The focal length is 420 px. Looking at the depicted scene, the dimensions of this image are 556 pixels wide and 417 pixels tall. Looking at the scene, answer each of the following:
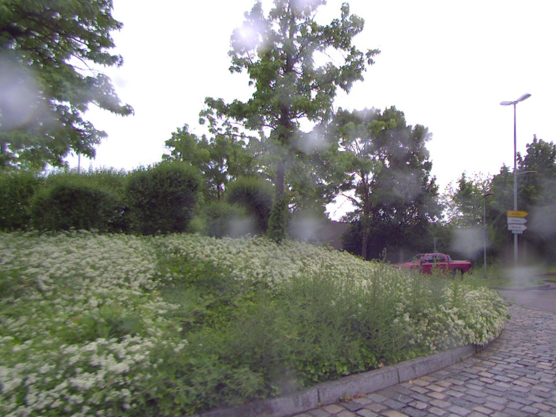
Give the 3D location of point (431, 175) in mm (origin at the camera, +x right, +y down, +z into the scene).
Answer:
(13414, -2765, 35649)

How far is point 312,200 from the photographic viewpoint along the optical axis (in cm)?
3510

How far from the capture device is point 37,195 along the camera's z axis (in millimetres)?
9254

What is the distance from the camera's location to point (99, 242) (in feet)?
23.1

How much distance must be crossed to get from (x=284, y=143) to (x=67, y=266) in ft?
15.4

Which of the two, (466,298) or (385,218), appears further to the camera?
(385,218)

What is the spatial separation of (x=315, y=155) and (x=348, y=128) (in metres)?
0.96

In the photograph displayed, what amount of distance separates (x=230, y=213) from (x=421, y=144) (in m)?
23.0

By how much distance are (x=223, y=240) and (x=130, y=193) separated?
338 centimetres

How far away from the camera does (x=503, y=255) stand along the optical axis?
43144 mm

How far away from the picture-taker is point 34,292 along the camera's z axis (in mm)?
4918

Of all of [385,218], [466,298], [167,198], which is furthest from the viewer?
[385,218]

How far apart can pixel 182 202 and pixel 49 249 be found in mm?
4722

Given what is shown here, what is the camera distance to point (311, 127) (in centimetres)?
975

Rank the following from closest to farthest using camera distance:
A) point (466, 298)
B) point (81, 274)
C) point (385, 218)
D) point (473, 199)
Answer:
point (81, 274) → point (466, 298) → point (385, 218) → point (473, 199)

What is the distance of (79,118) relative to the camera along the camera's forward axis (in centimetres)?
776

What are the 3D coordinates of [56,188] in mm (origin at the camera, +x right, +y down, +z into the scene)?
(-4183, -343, 8659)

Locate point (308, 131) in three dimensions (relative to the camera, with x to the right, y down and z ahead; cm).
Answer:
(65, -150, 870)

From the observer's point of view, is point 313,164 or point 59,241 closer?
point 59,241

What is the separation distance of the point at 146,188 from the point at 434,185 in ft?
98.6

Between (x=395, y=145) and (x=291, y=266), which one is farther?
(x=395, y=145)

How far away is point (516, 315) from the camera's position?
8.45 m

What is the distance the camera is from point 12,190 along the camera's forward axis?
1114cm
